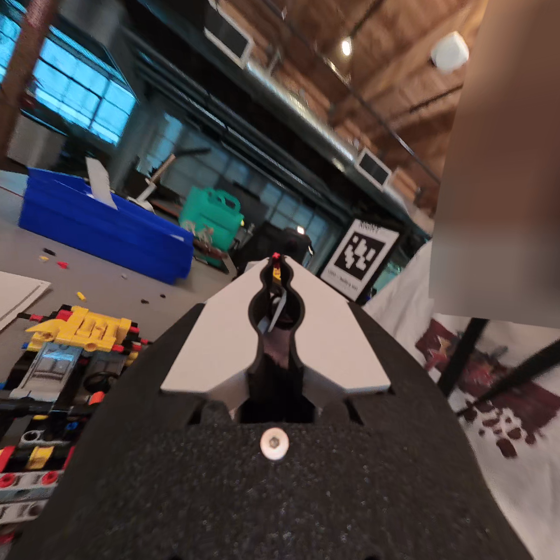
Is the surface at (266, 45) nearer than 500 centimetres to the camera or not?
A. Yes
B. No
A.
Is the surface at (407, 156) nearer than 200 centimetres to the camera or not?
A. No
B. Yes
A.
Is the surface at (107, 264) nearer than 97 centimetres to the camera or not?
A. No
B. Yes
B.
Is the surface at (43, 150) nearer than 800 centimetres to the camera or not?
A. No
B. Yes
B.
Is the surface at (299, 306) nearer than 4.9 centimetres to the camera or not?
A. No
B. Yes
A.
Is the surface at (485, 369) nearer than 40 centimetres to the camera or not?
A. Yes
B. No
A.
